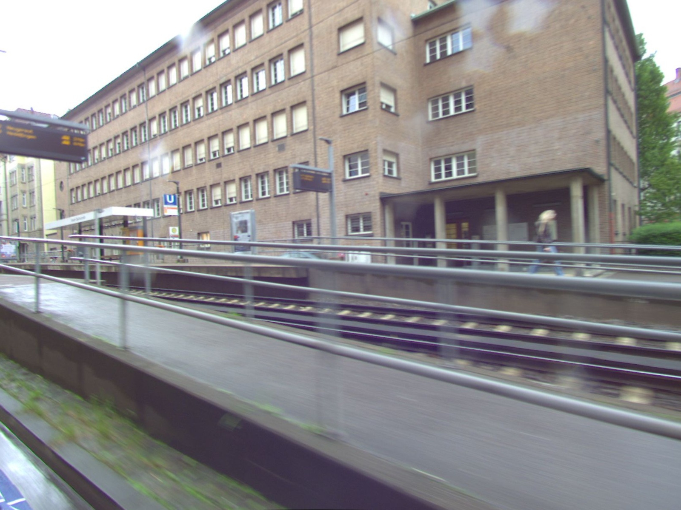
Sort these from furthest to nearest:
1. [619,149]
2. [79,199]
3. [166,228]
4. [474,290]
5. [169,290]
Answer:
1. [79,199]
2. [166,228]
3. [619,149]
4. [169,290]
5. [474,290]

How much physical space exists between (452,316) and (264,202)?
63.8ft

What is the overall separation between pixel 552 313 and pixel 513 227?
45.2 ft

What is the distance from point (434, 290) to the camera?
10724mm

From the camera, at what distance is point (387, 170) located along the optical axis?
77.0 ft

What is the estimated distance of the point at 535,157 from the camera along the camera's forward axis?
21.3 metres

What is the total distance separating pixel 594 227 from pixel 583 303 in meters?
12.6

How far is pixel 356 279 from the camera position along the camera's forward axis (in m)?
12.2

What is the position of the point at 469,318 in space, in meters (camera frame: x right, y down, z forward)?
(2.71, 1.31, 9.10)

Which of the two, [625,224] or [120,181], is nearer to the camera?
[625,224]

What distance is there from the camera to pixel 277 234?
26089 millimetres

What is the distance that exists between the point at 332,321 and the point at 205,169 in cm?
2459

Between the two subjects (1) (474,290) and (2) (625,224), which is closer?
(1) (474,290)

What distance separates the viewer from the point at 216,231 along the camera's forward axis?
3000 cm

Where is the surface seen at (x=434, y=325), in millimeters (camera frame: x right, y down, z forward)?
(1981, 1463, 9126)

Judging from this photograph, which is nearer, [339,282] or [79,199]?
[339,282]

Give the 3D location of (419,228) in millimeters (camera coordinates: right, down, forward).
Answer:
(4482, -1493, 24614)

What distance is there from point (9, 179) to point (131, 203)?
3644 cm

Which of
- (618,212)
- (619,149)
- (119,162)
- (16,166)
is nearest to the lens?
(618,212)

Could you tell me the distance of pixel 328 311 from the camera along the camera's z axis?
1123 centimetres

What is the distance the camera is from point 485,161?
2279cm

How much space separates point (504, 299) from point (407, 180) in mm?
14915

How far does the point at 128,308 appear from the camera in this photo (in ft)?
18.2
